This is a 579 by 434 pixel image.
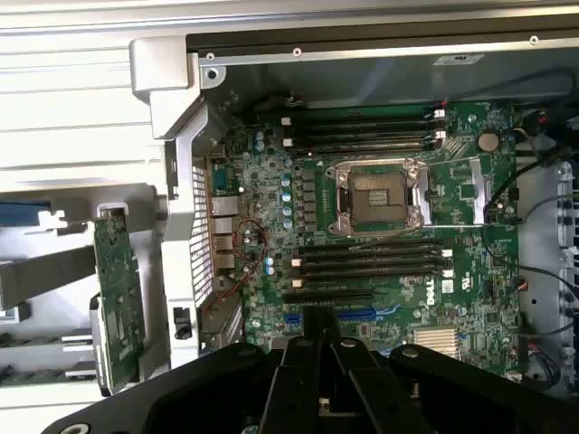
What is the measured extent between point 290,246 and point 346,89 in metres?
0.158

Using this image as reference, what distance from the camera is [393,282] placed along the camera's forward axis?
0.366 meters

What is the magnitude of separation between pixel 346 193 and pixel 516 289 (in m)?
0.204

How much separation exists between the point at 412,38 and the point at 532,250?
29.4 centimetres

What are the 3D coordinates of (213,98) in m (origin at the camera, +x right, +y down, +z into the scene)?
(-0.049, -0.080, 0.231)

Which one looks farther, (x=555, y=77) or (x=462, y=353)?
(x=462, y=353)

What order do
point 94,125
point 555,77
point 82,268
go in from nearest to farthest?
point 555,77, point 82,268, point 94,125

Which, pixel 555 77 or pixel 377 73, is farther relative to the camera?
pixel 555 77

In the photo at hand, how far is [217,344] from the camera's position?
0.805 feet

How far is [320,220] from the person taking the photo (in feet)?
1.186

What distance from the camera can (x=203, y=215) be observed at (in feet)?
0.987

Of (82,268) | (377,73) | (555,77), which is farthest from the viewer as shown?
(82,268)

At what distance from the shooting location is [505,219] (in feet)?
1.189

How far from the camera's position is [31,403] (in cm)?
36.3

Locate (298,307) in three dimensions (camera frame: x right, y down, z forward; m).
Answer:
(0.010, 0.089, 0.365)

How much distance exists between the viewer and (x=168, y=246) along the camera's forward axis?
20.8 centimetres

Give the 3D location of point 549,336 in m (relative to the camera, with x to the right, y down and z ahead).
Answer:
(0.279, 0.124, 0.376)

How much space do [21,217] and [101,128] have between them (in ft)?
0.395

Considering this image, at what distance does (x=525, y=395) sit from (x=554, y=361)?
0.363 m

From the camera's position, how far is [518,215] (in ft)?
1.242

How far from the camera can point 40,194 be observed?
36.9 centimetres

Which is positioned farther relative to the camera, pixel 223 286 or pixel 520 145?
pixel 520 145

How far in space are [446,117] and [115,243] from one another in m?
0.342
